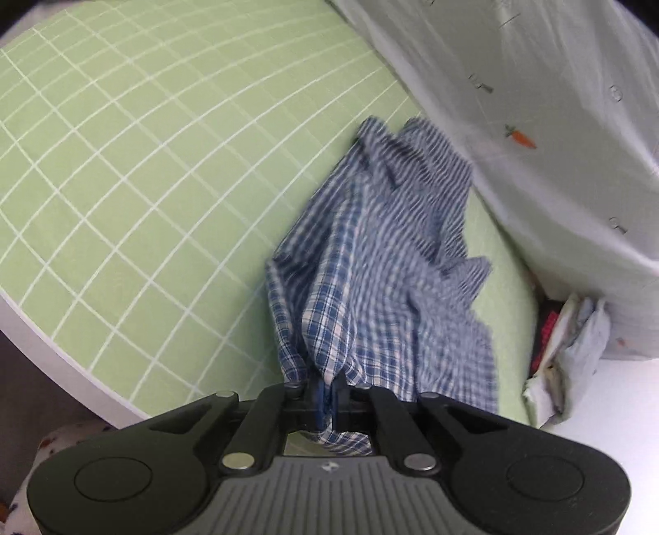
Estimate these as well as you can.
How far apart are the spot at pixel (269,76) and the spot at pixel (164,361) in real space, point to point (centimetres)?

32.9 centimetres

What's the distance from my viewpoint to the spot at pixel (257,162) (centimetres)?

27.1 centimetres

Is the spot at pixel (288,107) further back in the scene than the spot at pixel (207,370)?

Yes

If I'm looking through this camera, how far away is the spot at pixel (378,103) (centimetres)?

41.4 centimetres

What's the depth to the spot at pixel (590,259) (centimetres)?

50.0 centimetres

